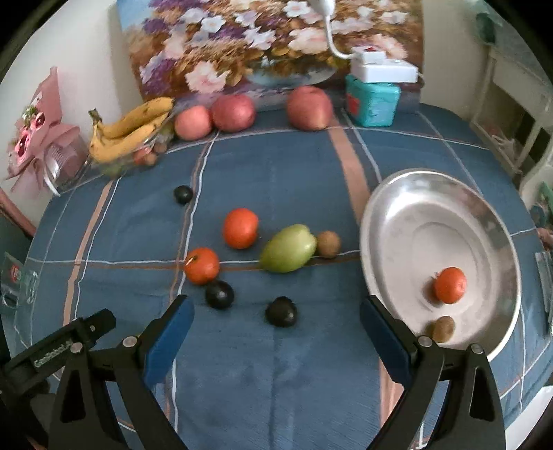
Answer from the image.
Compared with the lone plum seen at (182, 195), which side edge of the frame is the green mango farther from, left or right? Return JSON. -> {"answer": "left"}
Going straight to the dark plum seen at (282, 311) from the lone plum seen at (182, 195), does the wrist move toward the image's right or left side? Return JSON. -> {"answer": "right"}
From the camera's viewpoint, would 'go right of the green mango' be a good hint for finding the kiwi? Return JSON. -> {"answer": "yes"}
Which side of the photo is the steel plate seen at (396, 215) on, right or left? Return JSON. -> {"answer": "right"}
If the kiwi slid into the dark plum seen at (282, 311), which way would the dark plum seen at (282, 311) get knocked from the camera's view, left or right? Return JSON. -> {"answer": "left"}
